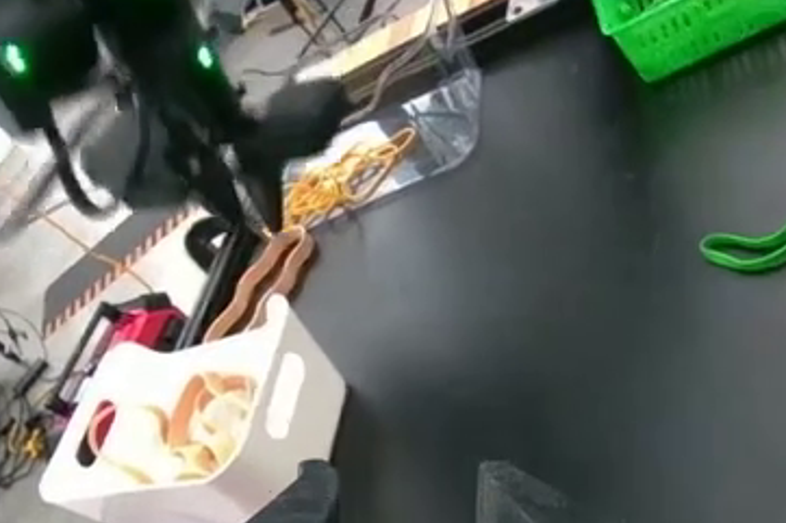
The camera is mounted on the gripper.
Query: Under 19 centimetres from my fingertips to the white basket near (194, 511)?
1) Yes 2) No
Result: 2
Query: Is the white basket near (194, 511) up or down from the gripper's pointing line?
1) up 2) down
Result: 2
